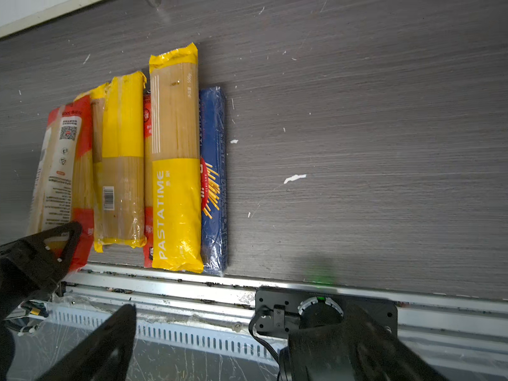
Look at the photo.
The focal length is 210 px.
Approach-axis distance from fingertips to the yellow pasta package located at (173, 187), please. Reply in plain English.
It's 219 millimeters.
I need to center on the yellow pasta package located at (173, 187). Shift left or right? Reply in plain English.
My answer: left.
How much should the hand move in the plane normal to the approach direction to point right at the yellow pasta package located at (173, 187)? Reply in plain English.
Go 108 millimeters to the left and 46 millimeters down.
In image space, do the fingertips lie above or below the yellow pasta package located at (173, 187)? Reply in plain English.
The fingertips appear below the yellow pasta package located at (173, 187) in the picture.
